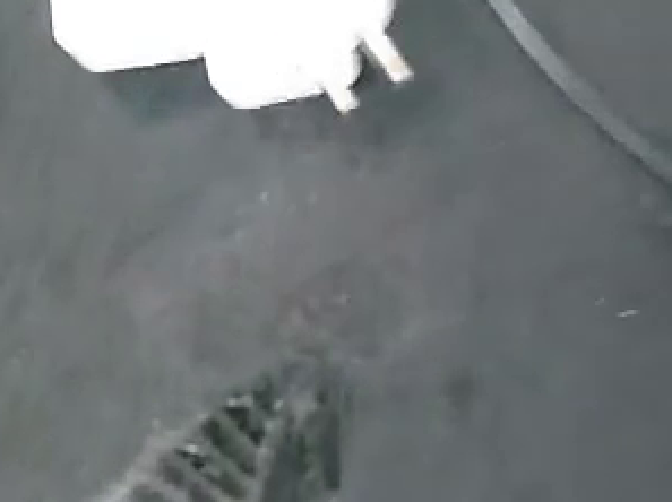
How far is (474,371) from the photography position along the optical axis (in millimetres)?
230

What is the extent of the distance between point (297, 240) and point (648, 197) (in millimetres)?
80

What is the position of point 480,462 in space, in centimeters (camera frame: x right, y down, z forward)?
(3.2, 4.7, 22.9)

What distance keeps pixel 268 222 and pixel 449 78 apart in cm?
5.3

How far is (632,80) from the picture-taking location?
0.23 meters

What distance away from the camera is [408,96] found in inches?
9.21

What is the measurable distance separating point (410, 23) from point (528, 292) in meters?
0.07

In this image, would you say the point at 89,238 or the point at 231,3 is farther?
the point at 89,238

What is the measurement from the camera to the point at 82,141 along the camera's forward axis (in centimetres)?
24.2

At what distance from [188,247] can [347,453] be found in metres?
0.06

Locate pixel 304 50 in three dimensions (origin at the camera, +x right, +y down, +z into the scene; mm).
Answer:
(-7, -43, 220)

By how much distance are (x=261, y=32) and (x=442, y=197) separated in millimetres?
54

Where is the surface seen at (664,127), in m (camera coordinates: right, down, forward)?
(0.074, -0.028, 0.227)

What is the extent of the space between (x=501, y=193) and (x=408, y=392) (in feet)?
0.16

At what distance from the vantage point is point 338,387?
23.3 centimetres

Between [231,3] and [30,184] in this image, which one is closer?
[231,3]

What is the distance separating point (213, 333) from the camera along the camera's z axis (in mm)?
237

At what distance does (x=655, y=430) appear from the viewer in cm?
22.4

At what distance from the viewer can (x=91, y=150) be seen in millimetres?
241

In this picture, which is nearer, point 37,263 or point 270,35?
point 270,35

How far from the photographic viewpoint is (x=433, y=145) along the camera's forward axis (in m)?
0.23
